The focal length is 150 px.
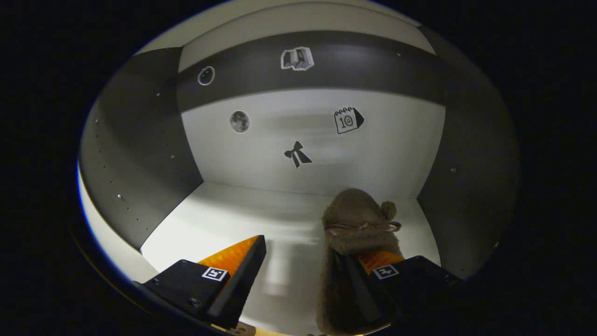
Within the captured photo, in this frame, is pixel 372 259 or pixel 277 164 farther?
pixel 277 164

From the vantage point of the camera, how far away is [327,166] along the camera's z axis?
235 mm

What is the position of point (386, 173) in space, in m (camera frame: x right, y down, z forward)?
(0.144, 0.003, 0.217)

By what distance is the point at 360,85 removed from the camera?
15.2cm

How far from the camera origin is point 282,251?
0.560 feet

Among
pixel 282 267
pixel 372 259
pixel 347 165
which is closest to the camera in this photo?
pixel 372 259

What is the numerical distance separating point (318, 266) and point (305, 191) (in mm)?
156

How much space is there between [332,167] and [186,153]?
0.31m

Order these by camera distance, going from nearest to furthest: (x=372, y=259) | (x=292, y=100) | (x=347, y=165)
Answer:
(x=372, y=259)
(x=292, y=100)
(x=347, y=165)

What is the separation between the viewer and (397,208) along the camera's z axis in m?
0.22

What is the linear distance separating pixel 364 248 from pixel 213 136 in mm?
300

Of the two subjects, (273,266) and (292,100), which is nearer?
(273,266)

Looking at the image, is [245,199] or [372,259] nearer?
[372,259]

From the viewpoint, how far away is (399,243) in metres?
0.16

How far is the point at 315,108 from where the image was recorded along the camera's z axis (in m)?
0.19

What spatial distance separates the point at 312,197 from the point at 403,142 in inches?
7.49

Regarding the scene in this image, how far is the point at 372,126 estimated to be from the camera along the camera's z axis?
0.598ft

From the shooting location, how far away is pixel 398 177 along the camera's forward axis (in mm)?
216

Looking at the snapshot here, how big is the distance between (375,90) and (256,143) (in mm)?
204

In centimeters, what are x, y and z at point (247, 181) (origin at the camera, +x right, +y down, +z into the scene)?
(-10.7, 2.2, 29.1)

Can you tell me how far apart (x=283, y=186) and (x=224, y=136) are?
0.15 m

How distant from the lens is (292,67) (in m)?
0.15

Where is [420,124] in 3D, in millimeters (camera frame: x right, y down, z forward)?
(182, -81, 157)
